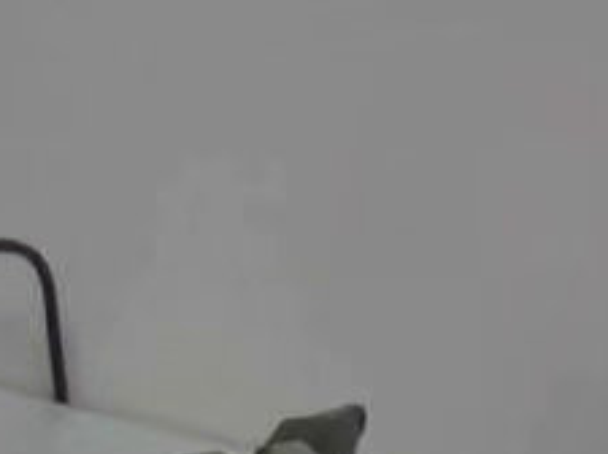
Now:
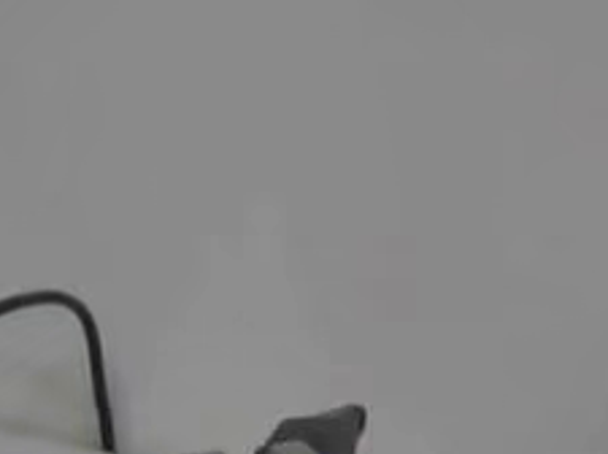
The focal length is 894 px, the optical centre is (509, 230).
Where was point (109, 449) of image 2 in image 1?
[62, 401]
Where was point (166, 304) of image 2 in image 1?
[121, 258]
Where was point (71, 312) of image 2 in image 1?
[27, 261]
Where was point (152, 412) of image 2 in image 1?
[103, 363]
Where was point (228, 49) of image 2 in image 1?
[191, 10]
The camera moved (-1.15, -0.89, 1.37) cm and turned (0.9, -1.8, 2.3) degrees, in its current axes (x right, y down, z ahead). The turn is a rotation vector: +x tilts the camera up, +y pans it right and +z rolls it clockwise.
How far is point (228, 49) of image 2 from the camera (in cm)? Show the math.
Same point in image 1: (191, 10)
Lens distortion: small
With the camera's turn undone = (191, 10) rotated by (-0.9, 1.8, -2.3) degrees = (215, 39)
Shift in x = 215 - 228 = -13 px
Pixels from centre = 215 - 509 = -294 px
Depth = (focal length * move right - pixels from centre * move ahead) / shift = (894 * (-1.15) - (-294) * 1.37) / (-13) = (-1028.1 - (-402.78)) / (-13) = -625.32 / (-13) = 48.1 cm
